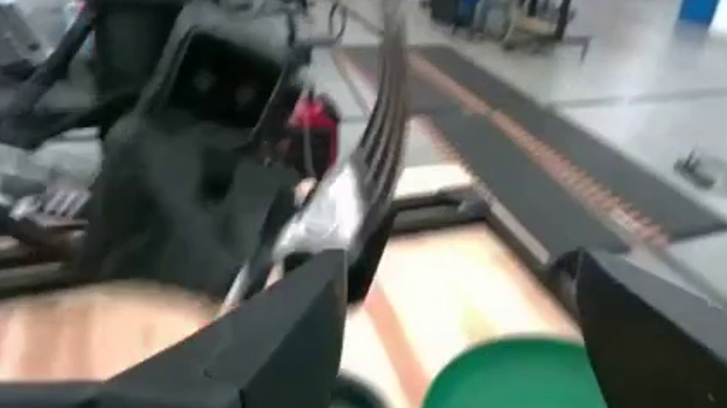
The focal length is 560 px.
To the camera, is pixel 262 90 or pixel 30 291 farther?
pixel 30 291

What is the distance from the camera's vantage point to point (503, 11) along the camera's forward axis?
17.718 feet

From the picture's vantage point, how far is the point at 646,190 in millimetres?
3022

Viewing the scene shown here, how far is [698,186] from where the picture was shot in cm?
309.8

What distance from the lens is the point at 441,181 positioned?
3.171ft

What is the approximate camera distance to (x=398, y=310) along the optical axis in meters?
0.668

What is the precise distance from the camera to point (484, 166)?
3.177m

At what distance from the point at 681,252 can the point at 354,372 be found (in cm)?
246.1

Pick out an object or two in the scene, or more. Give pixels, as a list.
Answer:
- fork (390, 92)

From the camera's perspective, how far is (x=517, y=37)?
5.431 m

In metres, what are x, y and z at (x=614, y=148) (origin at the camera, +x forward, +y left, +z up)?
(3.508, -1.632, 0.357)

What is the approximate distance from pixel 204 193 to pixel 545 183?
301.8 centimetres

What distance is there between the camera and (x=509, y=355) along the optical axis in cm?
58.5

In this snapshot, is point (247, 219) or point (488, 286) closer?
point (247, 219)

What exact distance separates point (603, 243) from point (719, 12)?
4588mm

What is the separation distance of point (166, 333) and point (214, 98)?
0.441 m

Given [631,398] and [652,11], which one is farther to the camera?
[652,11]

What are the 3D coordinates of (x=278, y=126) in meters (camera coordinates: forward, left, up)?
(0.255, 0.038, 0.035)
